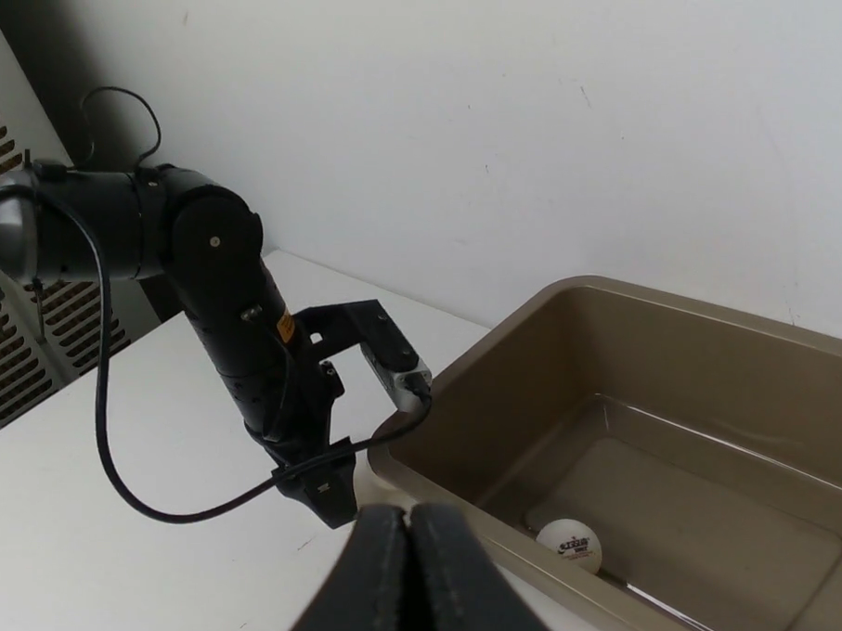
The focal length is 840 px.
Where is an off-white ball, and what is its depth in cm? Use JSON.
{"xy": [568, 536], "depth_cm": 52.7}
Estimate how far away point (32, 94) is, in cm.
114.3
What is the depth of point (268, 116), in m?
0.855
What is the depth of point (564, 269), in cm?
65.9
